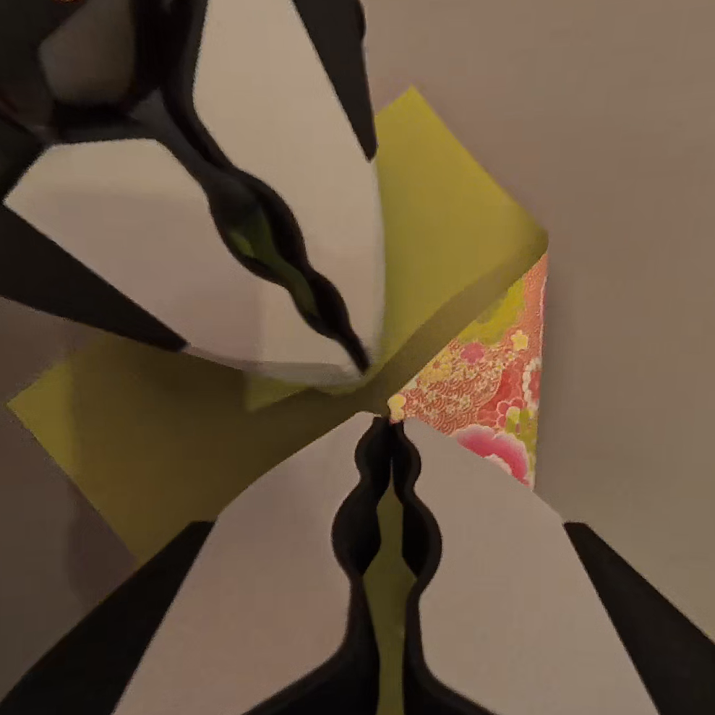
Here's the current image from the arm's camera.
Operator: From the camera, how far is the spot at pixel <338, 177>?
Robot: 13.7 cm.
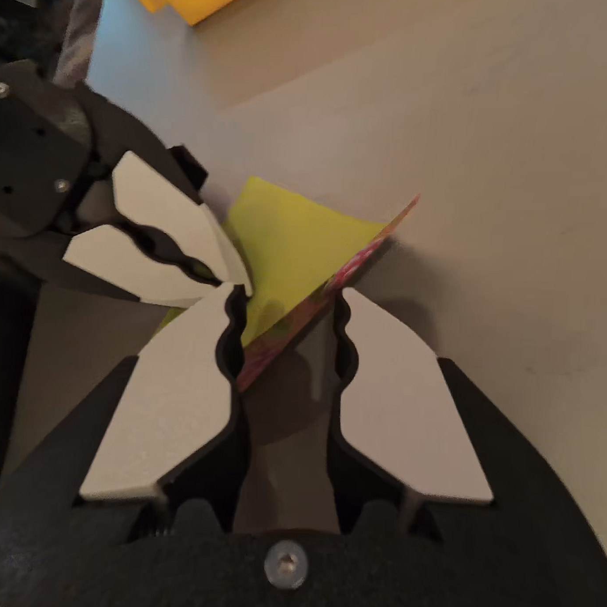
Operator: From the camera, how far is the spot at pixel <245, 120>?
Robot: 25.9 cm.
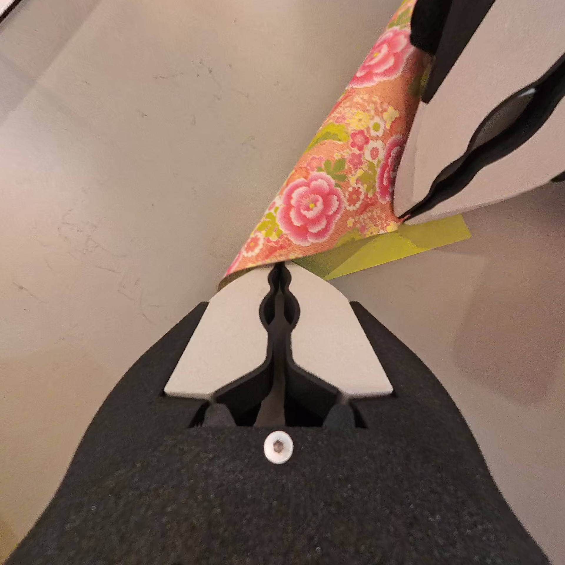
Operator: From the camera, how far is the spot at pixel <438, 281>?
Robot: 13.8 cm.
